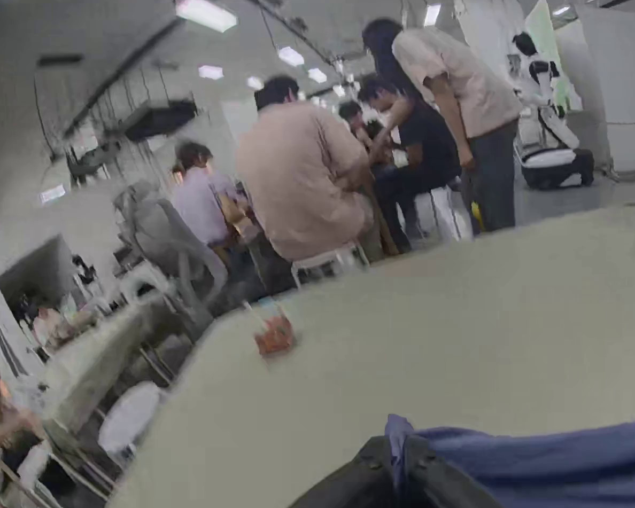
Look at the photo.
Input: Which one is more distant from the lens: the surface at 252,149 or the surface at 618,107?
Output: the surface at 618,107
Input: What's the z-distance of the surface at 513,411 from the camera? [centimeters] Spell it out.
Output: thirty centimetres
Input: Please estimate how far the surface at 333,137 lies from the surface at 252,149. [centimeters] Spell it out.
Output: thirty-two centimetres
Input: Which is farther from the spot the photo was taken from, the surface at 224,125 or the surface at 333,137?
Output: the surface at 224,125
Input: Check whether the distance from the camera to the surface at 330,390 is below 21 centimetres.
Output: no
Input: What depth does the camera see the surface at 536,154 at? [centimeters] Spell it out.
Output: two hundred twenty-one centimetres
